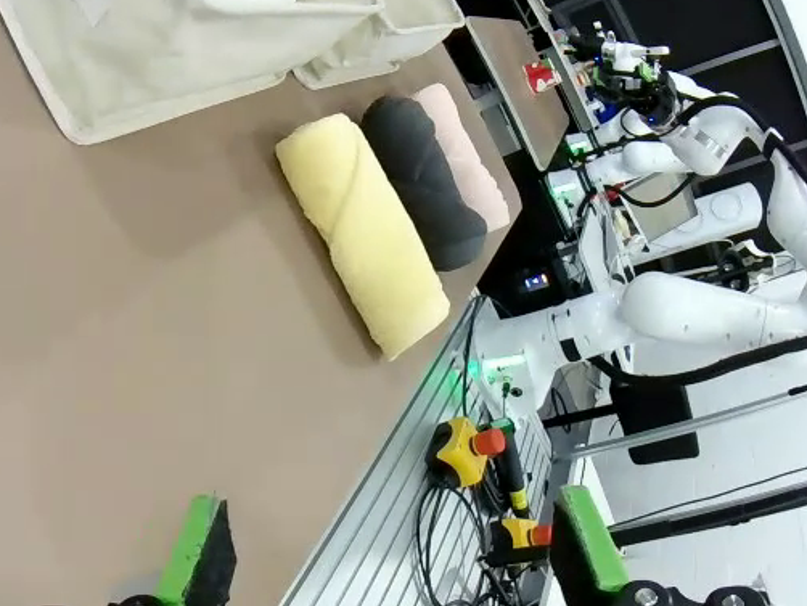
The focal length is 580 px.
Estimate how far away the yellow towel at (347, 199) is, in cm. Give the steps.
Actual span ≈ 20.9 cm
Edges: (307, 124), (422, 338)
Apparent span = √((422 - 307)² + (338 - 124)²) = 243 px
Distance from the camera = focal length × actual span / apparent span = 580 × 20.9 / 243 = 49.9 cm
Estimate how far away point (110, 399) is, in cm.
30.8
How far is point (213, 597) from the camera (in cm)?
11.7
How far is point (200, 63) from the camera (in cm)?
32.2
